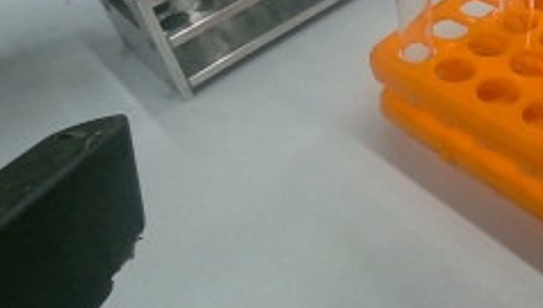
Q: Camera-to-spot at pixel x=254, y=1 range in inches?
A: 11.8 in
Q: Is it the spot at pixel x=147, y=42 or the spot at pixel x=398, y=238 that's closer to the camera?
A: The spot at pixel x=398, y=238
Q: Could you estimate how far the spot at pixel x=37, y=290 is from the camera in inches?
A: 2.7 in
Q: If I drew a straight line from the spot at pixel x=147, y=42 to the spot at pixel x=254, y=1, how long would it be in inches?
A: 2.6 in
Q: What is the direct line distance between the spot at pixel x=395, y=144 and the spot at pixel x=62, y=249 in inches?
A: 7.8 in
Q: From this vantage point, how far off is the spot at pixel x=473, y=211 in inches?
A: 8.3 in
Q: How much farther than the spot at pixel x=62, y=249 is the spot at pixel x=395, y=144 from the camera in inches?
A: 6.9 in
